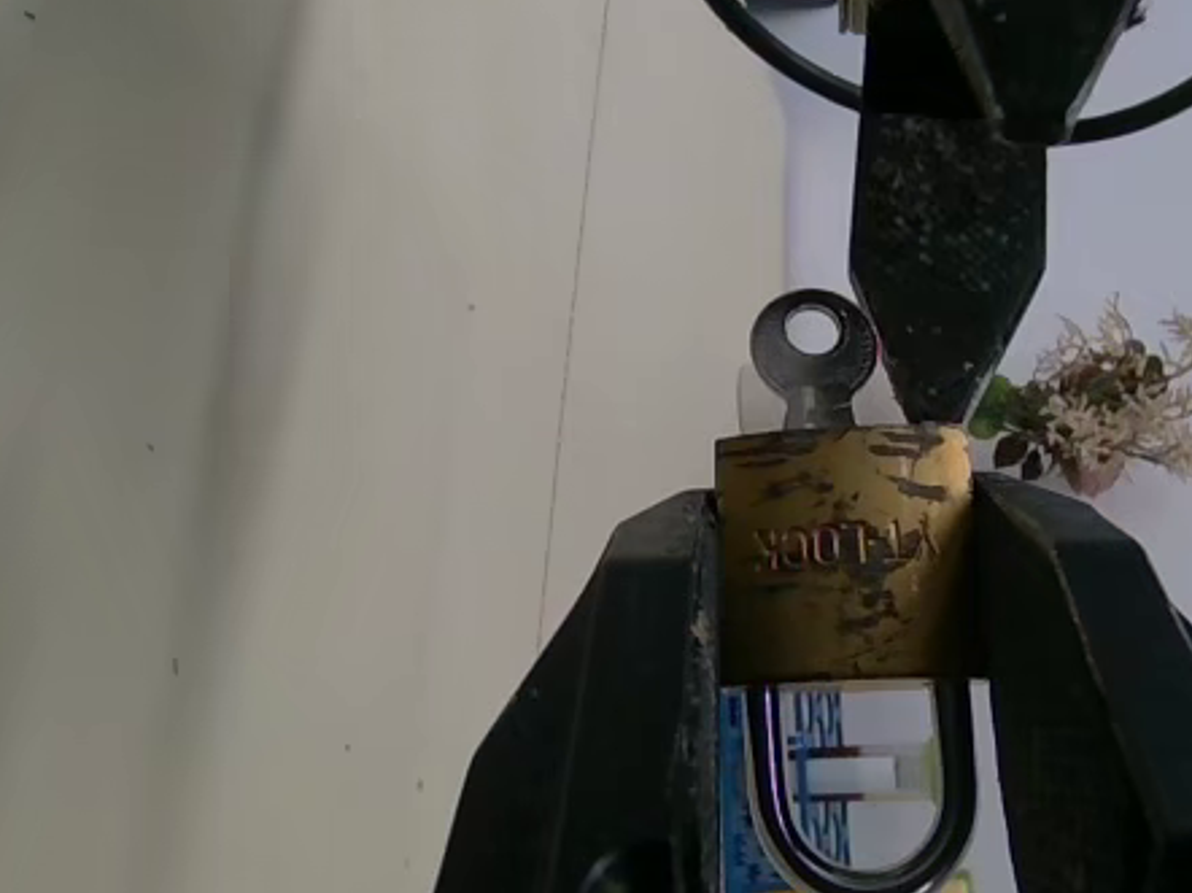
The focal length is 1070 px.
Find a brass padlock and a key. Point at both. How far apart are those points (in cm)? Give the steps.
Brass padlock: at (842, 562), depth ≈ 9.2 cm
Key: at (810, 362), depth ≈ 10.8 cm
Offset in the image plane ≈ 1.8 cm
Depth offset = 10.8 - 9.2 = 1.6 cm
Total distance = √(offset in the image plane² + depth offset²) = √(1.8² + 1.6²) = 2.4 cm
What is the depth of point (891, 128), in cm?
11.9
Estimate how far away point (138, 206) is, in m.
0.204
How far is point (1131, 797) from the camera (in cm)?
6.2
